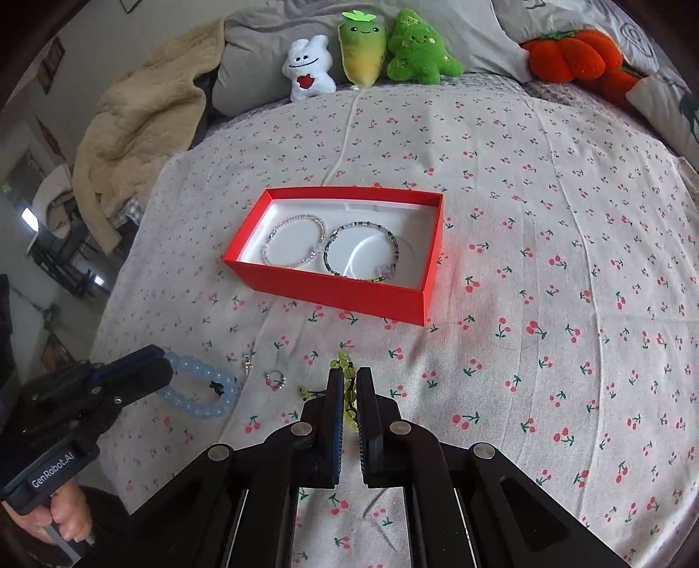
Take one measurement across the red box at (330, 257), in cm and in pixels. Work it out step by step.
Actual size ≈ 10.7 cm
Endpoints: (321, 304), (345, 186)
Size in pixels = √((345 - 321)² + (304 - 186)²) = 120 px
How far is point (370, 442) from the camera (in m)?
0.074
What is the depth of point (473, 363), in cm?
17.7
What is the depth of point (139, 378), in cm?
10.9
